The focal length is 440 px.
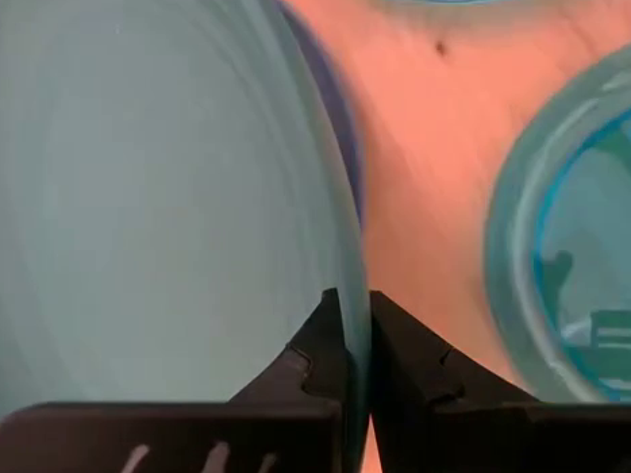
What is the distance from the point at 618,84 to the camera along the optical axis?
6.10 inches

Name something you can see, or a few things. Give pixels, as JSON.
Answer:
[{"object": "dark teal plate", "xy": [115, 192]}]

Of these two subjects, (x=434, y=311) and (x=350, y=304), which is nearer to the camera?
(x=350, y=304)

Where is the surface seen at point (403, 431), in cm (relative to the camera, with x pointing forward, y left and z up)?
(7.3, -1.5, -3.3)

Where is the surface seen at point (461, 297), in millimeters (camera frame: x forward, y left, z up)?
(171, -57, -24)

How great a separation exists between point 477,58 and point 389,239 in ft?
0.275

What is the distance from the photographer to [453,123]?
182 mm

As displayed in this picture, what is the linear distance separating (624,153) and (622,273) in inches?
1.66

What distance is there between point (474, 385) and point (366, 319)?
3.1 cm

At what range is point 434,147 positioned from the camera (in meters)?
0.183

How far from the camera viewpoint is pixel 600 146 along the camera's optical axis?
0.504 ft

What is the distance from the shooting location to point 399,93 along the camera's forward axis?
7.60 inches

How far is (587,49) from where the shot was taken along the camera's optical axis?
0.166 meters

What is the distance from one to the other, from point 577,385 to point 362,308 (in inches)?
4.23

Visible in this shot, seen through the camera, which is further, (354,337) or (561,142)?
(561,142)

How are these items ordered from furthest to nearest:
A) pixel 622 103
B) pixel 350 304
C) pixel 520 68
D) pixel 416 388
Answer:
pixel 520 68
pixel 622 103
pixel 350 304
pixel 416 388

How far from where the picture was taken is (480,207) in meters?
0.173

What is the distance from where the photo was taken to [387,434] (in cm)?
8.2
